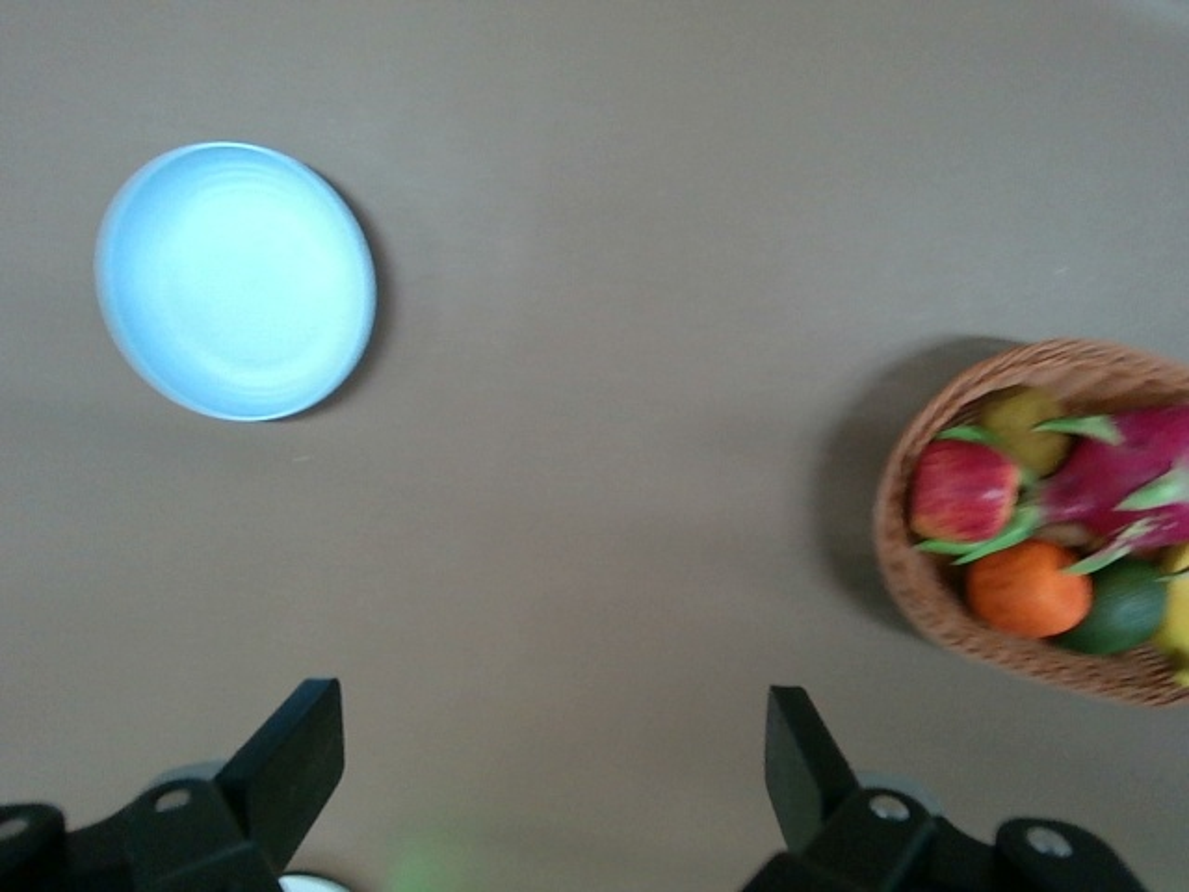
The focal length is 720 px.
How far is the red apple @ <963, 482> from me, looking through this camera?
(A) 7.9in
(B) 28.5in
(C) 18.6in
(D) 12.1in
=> (C)
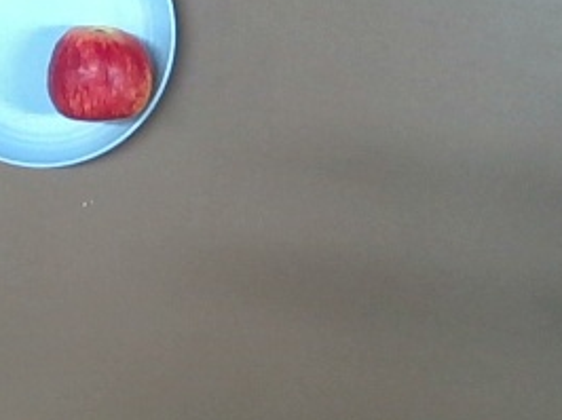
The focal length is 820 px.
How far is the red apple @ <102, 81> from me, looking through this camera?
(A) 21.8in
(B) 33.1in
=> (A)
